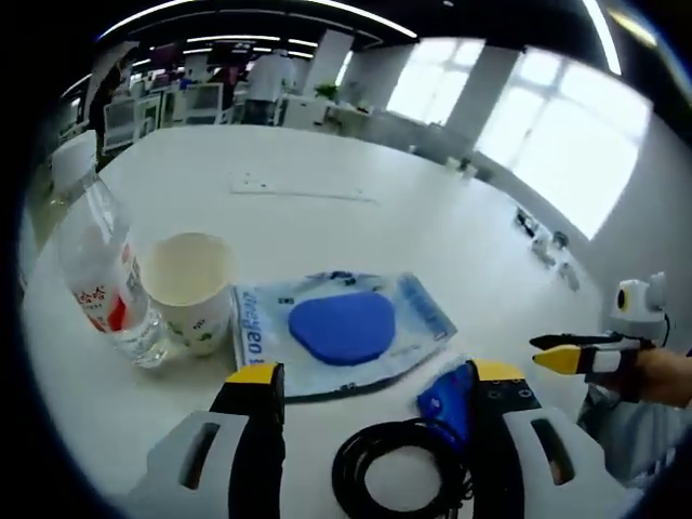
(1) Distance between the paper cup seen at (193, 287) and the blue packet seen at (446, 402) please
[cm] No need to be exact. Spell it out.
Solution: twenty-four centimetres
(2) For this image, determine the depth of the flat white strip seen at (303, 193). [cm] No need to be exact. Spell it out.
Solution: thirty-nine centimetres
(3) In terms of depth, which comes first from the camera: the blue disc seen at (341, 330) or the white table seen at (324, 162)?
Solution: the blue disc
(4) Which has more distance from the camera: the paper cup seen at (193, 287) or the spot at (548, 316)?
Solution: the spot at (548, 316)
(5) I want to know how far the blue packet seen at (446, 402) is from the camera. [cm] No need to be exact. Spell it out.
Solution: eighteen centimetres
(6) If you stretched a string from the white table seen at (324, 162) straight to the blue disc seen at (341, 330), how long would it be in cm? No need to be exact. Spell it out.
Solution: forty-nine centimetres
